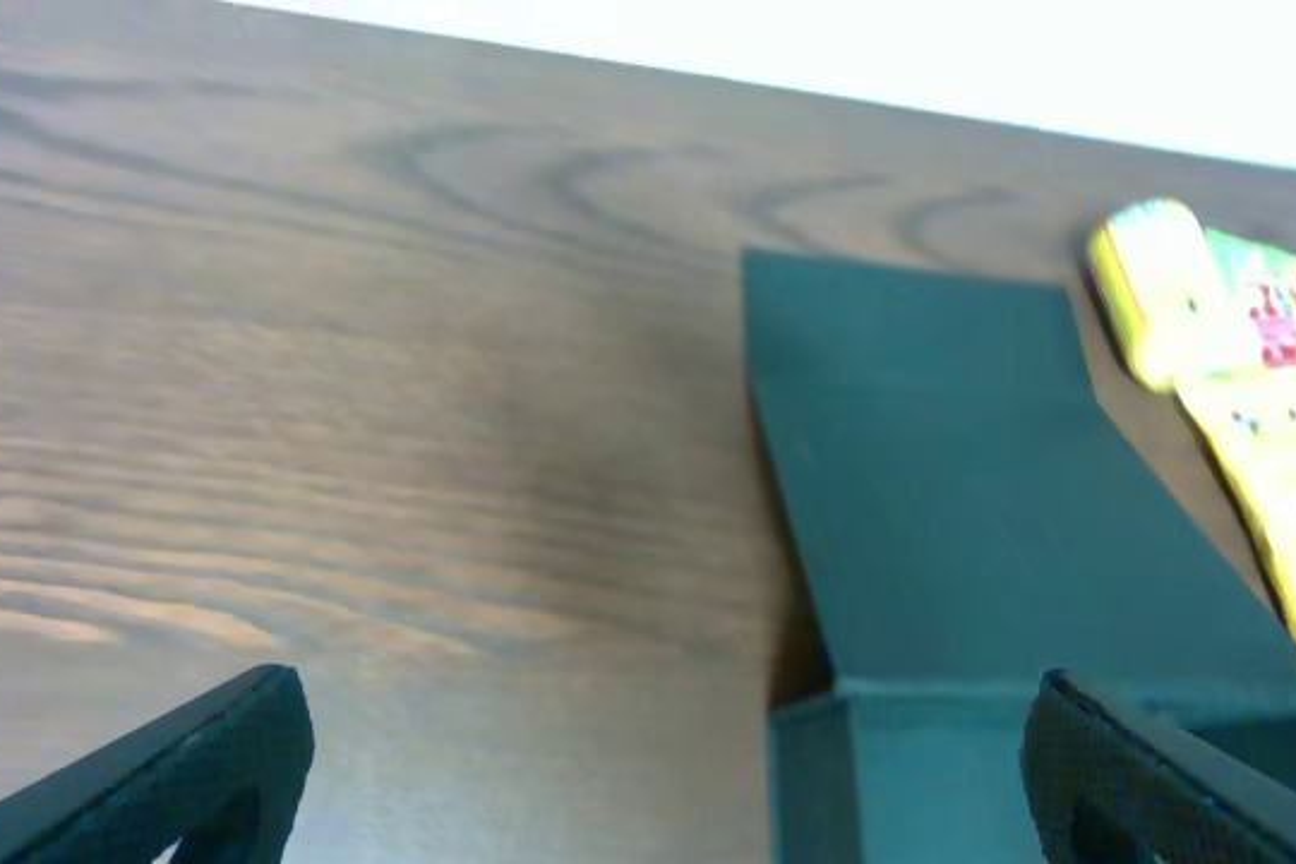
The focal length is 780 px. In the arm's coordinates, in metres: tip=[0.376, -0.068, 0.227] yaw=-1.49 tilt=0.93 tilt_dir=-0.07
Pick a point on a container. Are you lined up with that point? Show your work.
Container: at (942, 481)
Spot straight below the gripper: (536, 780)
Error right in the image ≈ 0.176 m
Error up in the image ≈ 0.128 m
Image right, in the arm's axes = (cos(yaw), sin(yaw)) = (cos(-1.49), sin(-1.49)) = (0.081, -0.997)
Image up, in the arm's axes = (-sin(yaw), cos(yaw)) = (0.997, 0.081)
Move = error right × image right + error up × image up = 0.176 × (0.081, -0.997) + 0.128 × (0.997, 0.081) = (0.142, -0.165) m
Goal = tip + move = (0.376, -0.068) + (0.142, -0.165) = (0.518, -0.233) m
Distance to move = √(0.142² + (-0.165)²) = 0.218 m
Lined up (within 0.02 m)? 0.218 ≥ 0.02, so no
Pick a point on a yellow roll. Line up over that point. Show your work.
Yellow roll: at (1158, 286)
Spot straight below the gripper: (536, 780)
Error right in the image ≈ 0.312 m
Error up in the image ≈ 0.245 m
Image right, in the arm's axes = (cos(yaw), sin(yaw)) = (cos(-1.49), sin(-1.49)) = (0.081, -0.997)
Image up, in the arm's axes = (-sin(yaw), cos(yaw)) = (0.997, 0.081)
Move = error right × image right + error up × image up = 0.312 × (0.081, -0.997) + 0.245 × (0.997, 0.081) = (0.270, -0.291) m
Goal = tip + move = (0.376, -0.068) + (0.270, -0.291) = (0.646, -0.359) m
Distance to move = √(0.270² + (-0.291)²) = 0.397 m
Lined up already (within 0.02 m)? 0.397 ≥ 0.02, so no
